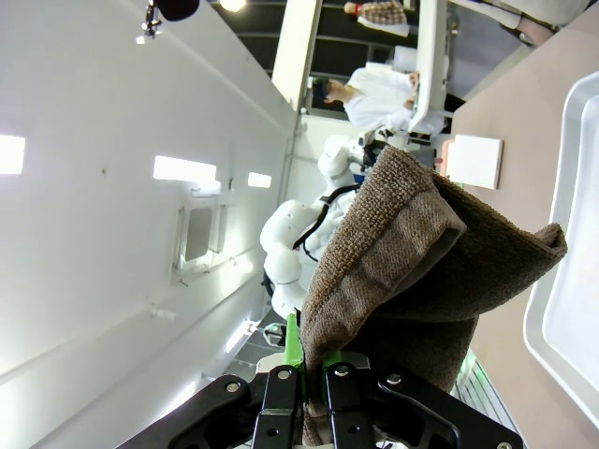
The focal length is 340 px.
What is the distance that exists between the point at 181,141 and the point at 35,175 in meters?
1.391

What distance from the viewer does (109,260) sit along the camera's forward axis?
204.6 cm

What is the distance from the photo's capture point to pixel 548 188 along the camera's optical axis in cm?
42.1

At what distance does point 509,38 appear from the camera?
2.088 metres

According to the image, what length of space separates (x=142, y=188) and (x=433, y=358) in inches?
97.78

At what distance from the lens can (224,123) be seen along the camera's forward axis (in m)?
3.268

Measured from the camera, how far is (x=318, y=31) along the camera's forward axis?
526.3 centimetres

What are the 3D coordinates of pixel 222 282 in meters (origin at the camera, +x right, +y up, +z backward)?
(-0.891, -0.592, -3.888)

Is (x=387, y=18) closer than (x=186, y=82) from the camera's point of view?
No

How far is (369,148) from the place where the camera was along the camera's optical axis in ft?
3.453

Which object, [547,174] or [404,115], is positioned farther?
[404,115]

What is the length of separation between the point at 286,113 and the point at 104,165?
3535 millimetres

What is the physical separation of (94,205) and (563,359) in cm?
222.2

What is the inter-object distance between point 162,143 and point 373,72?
1.644 metres

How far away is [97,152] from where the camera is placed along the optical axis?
70.35 inches

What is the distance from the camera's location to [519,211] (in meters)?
0.515

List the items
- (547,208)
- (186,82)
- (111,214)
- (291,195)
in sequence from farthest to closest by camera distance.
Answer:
1. (291,195)
2. (186,82)
3. (111,214)
4. (547,208)

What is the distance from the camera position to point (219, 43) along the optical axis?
276.9 centimetres

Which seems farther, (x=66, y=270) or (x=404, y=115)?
(x=404, y=115)

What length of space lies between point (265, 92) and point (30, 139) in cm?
319.9

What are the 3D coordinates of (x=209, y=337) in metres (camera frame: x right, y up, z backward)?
(-1.030, -1.218, -3.718)

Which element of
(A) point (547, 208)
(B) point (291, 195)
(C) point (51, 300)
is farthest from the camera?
(B) point (291, 195)

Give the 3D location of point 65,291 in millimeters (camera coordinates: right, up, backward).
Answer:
(-1377, -356, -1676)
